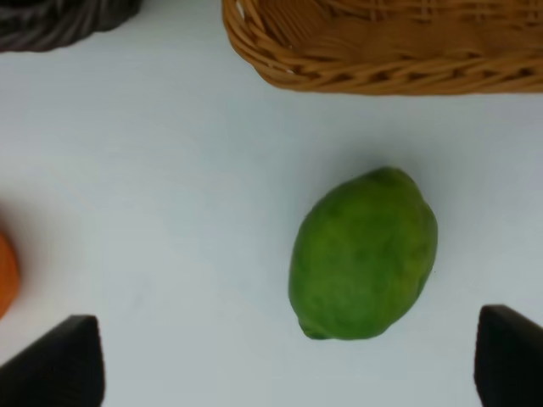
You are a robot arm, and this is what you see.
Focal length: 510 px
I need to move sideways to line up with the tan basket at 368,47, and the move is 4.0 centimetres to the right.
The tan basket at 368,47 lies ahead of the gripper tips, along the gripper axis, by 14.4 centimetres.
